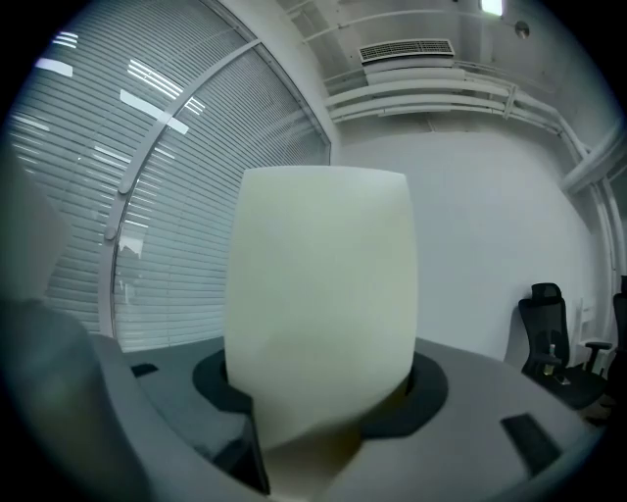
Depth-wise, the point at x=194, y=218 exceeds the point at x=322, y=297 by 31.4 cm.
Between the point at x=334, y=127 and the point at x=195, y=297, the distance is 194.9 cm.
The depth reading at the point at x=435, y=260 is 95.4 cm.
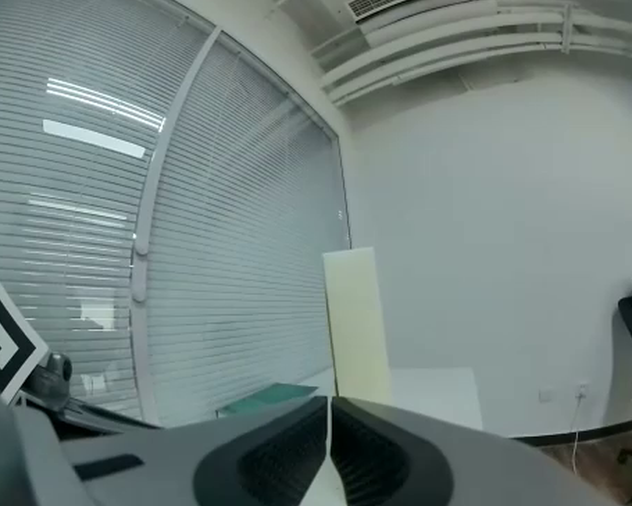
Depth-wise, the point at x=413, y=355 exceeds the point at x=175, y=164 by 58.8 cm.
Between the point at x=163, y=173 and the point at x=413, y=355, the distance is 151.0 cm.
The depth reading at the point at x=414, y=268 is 128.0 cm.
